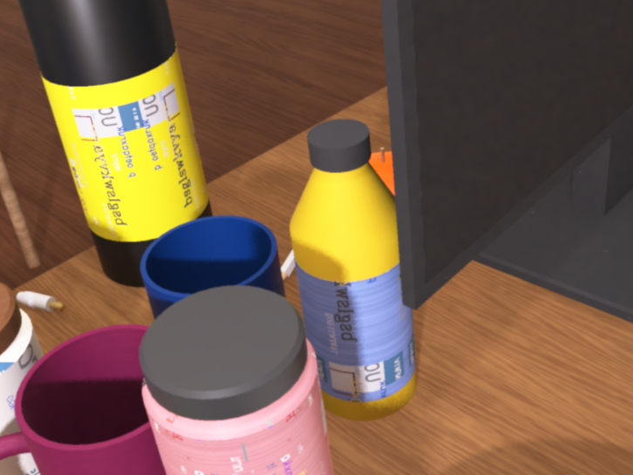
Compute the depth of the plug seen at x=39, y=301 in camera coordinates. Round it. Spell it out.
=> fifty-nine centimetres
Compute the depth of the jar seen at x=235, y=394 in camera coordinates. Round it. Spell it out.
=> thirty centimetres
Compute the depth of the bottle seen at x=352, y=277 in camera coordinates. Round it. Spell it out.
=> forty-two centimetres
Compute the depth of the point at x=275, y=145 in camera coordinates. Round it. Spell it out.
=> two hundred thirty-one centimetres
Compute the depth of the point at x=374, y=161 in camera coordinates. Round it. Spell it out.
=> fifty-six centimetres
